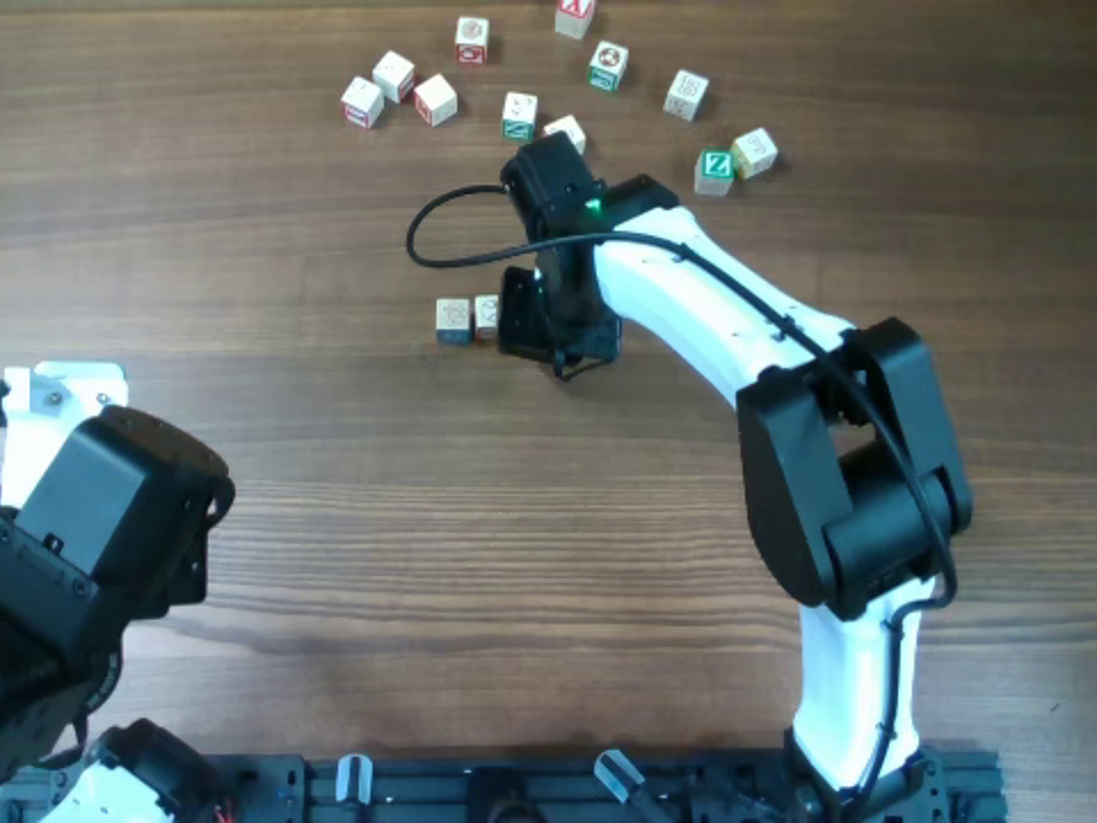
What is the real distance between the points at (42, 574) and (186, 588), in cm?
16.6
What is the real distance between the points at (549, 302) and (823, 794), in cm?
39.0
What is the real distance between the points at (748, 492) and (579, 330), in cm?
28.1
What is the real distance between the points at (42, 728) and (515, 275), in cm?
56.0
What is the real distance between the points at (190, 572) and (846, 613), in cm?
34.0
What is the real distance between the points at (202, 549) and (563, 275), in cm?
28.9
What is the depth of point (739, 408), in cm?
50.6
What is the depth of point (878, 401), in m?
0.541
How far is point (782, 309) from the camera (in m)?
0.544
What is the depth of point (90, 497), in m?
0.389
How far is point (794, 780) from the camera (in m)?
0.703
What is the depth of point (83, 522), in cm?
38.9
